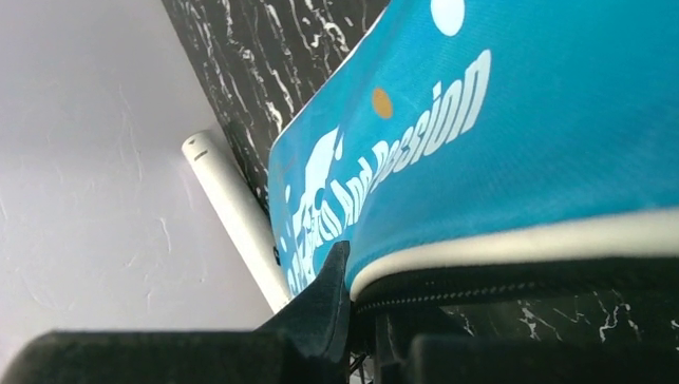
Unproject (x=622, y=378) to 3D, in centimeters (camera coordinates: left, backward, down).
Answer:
(-2.0, -3.1, 1.3)

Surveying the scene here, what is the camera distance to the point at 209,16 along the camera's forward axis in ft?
2.053

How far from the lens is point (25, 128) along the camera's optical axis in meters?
0.724

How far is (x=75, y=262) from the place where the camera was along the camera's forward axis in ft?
2.344

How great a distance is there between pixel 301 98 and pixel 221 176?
306 mm

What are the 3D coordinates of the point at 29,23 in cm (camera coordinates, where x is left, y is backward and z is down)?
(49.2, -75.4, -26.8)

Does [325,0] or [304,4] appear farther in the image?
[304,4]

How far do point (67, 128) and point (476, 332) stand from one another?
0.692 metres

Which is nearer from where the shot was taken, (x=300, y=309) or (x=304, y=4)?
(x=300, y=309)

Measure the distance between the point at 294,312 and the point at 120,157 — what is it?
2.515 feet

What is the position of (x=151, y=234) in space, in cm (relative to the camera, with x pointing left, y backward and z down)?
(30.5, -76.3, 7.0)

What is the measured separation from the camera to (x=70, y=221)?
28.43 inches

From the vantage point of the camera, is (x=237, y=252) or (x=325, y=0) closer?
(x=325, y=0)

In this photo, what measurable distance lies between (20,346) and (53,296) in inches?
2.95

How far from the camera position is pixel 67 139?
0.743 metres

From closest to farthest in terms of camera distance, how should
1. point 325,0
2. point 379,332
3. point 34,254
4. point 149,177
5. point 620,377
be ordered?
point 620,377 < point 379,332 < point 325,0 < point 34,254 < point 149,177

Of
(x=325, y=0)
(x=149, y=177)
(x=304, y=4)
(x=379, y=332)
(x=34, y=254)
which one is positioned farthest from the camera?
(x=149, y=177)

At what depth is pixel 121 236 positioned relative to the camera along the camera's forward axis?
0.745 m

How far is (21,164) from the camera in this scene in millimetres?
713

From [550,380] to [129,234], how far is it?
80.2 cm

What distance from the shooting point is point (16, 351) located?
66.4cm

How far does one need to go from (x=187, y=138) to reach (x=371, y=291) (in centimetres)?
77.3

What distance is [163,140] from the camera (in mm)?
799
